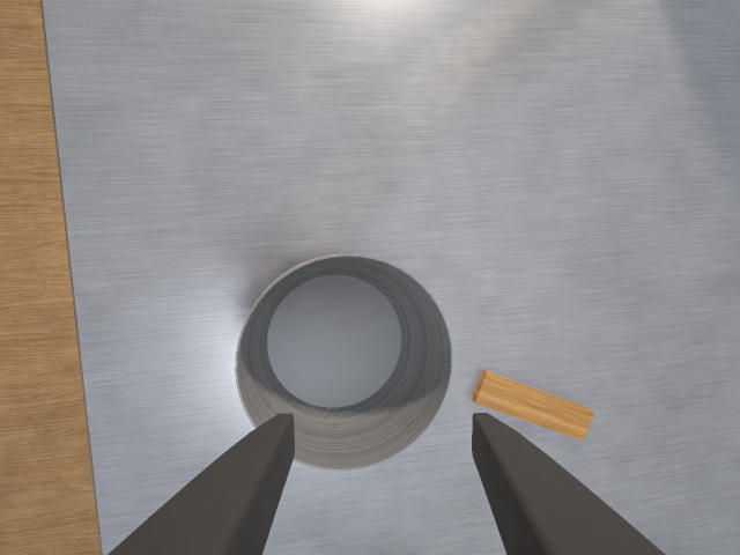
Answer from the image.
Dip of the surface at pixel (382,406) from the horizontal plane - 67 degrees
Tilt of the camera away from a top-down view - 11 degrees
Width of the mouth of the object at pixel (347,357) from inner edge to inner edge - 102 millimetres
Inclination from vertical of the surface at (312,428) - 18 degrees
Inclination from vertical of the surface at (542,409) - 90 degrees
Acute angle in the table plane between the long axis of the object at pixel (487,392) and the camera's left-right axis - 22 degrees
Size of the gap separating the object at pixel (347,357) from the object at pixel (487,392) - 49 millimetres
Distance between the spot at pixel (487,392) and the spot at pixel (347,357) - 89 millimetres
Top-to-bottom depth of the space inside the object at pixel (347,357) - 55 millimetres
